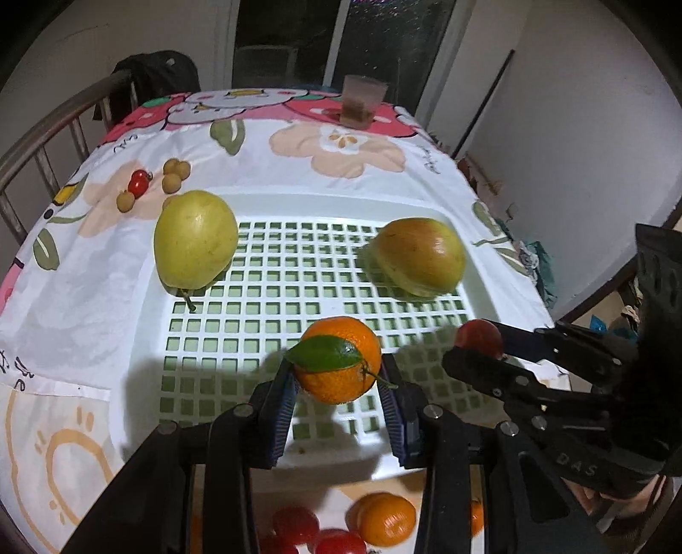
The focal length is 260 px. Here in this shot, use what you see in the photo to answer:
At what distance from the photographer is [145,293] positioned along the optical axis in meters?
0.157

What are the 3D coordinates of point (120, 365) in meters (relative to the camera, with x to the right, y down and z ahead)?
(-0.142, 0.048, 0.124)

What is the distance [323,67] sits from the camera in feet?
4.446

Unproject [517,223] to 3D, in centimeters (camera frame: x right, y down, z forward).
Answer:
(115.1, -44.3, 133.7)

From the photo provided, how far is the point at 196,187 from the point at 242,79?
1.941 m

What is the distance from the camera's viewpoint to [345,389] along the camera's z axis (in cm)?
9.6

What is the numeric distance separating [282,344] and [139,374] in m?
0.108

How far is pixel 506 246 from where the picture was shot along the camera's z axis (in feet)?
1.073

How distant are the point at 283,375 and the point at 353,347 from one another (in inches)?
1.16

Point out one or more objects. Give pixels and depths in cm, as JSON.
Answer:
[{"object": "tray", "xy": [477, 294], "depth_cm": 23.2}]

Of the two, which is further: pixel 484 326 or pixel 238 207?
pixel 238 207

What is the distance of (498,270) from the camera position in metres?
0.288

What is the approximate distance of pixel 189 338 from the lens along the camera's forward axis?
170 mm

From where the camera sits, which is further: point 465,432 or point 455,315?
point 455,315

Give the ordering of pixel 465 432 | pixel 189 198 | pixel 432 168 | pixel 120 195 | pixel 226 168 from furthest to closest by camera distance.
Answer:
1. pixel 432 168
2. pixel 226 168
3. pixel 120 195
4. pixel 189 198
5. pixel 465 432

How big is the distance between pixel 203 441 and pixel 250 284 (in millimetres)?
153

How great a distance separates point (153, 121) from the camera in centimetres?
38.9

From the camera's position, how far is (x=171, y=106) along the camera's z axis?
44.6cm
